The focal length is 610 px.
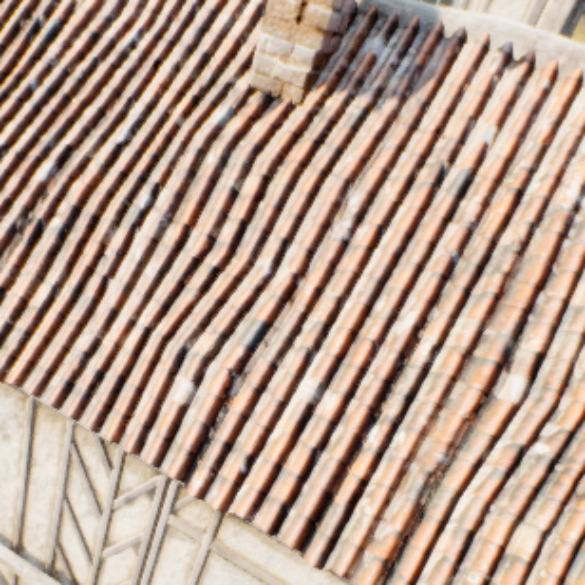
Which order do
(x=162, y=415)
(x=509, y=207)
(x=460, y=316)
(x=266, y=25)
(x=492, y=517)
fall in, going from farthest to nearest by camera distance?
(x=266, y=25)
(x=509, y=207)
(x=460, y=316)
(x=162, y=415)
(x=492, y=517)

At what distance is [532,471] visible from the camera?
13.4 ft

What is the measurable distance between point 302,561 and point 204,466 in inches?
38.1

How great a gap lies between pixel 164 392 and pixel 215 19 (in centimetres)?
345

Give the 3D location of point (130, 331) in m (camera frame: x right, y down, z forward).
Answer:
(-1.26, 0.31, 4.60)

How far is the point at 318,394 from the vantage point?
4329mm

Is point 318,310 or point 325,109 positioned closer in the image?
point 318,310

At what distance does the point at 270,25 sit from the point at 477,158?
1932 mm

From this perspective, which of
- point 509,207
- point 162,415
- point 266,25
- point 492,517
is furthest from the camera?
point 266,25

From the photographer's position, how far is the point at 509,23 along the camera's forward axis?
550 centimetres

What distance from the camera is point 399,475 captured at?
13.4 ft

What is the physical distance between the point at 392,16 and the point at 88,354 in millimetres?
3736

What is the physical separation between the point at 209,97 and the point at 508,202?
8.35ft

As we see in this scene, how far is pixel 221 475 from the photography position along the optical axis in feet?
13.6

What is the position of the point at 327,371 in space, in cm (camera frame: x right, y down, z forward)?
(23, 59, 439)

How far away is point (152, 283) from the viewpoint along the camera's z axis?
4734mm

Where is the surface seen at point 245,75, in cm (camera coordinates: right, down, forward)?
(-45, -178, 561)

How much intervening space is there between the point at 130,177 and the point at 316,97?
164 centimetres

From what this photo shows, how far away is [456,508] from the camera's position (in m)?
4.04

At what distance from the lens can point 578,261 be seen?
4723 mm

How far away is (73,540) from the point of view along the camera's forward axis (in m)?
4.94

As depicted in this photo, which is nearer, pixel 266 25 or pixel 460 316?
pixel 460 316

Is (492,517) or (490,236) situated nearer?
(492,517)
